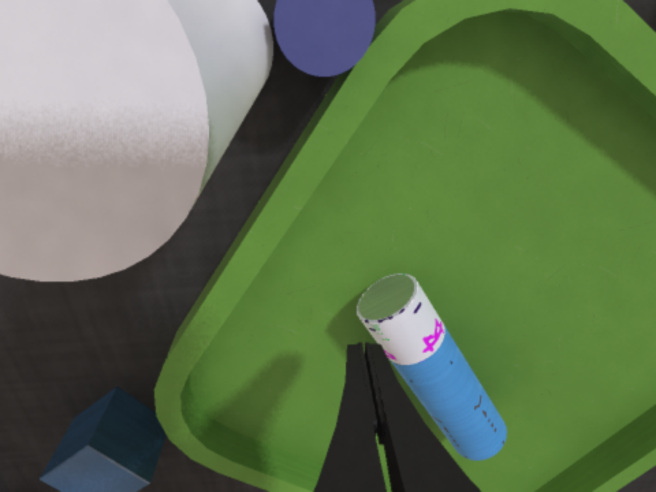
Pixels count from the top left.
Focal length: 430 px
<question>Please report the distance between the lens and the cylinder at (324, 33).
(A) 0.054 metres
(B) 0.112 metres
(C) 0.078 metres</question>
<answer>(C)</answer>
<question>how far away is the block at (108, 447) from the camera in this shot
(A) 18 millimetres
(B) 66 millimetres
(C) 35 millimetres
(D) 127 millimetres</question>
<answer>(D)</answer>
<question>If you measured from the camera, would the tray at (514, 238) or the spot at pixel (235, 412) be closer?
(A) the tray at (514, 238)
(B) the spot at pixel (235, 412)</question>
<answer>(A)</answer>
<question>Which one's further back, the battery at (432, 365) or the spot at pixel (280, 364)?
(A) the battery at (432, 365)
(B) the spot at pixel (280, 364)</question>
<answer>(B)</answer>
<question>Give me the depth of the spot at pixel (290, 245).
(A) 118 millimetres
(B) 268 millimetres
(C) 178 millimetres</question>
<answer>(A)</answer>
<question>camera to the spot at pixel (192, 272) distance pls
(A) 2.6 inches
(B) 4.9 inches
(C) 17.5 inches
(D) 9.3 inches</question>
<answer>(B)</answer>
